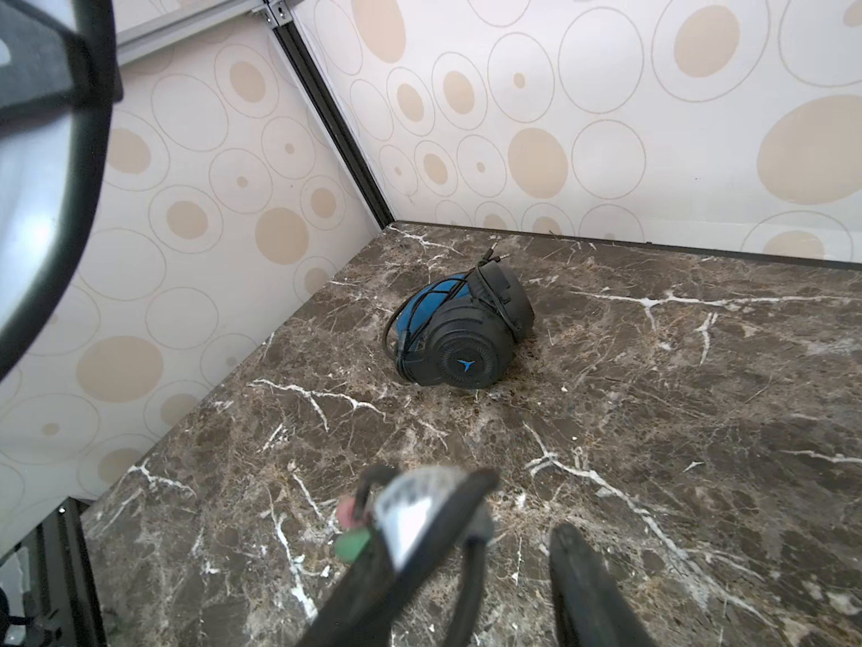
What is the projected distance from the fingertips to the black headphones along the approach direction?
29.9 centimeters

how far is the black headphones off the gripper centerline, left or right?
Left 0.5 centimeters

